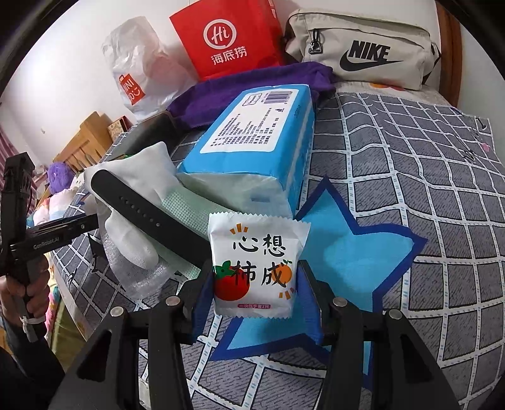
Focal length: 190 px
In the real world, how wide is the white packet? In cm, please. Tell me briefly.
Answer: Best guess: 5 centimetres.
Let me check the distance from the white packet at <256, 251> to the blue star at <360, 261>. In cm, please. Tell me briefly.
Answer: Close to 7 centimetres.
